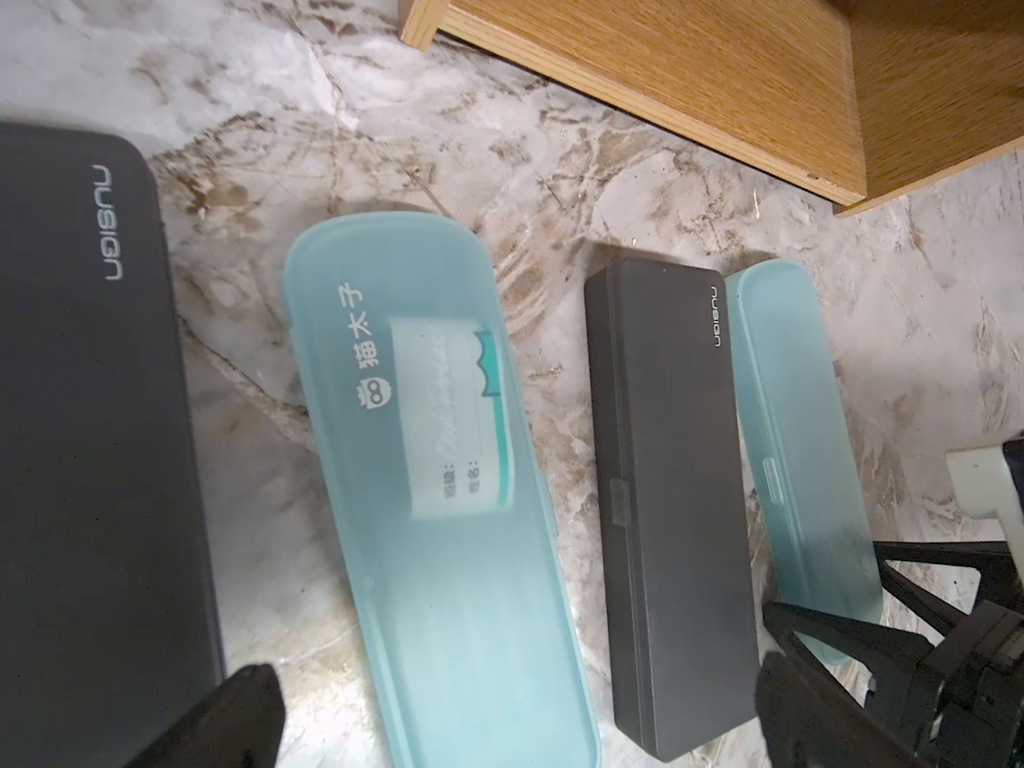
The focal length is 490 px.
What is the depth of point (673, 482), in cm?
21.2
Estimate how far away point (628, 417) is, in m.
0.207
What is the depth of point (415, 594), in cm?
16.1
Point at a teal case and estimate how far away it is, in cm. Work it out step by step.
Pixel: (442, 508)
Endpoints: (342, 547), (549, 497)
Apparent size = √((549 - 342)² + (547 - 497)²) = 213 px
Real size ≈ 7.5 cm
Distance = focal length · real size / apparent size = 490 · 7.5 / 213 = 17.3 cm
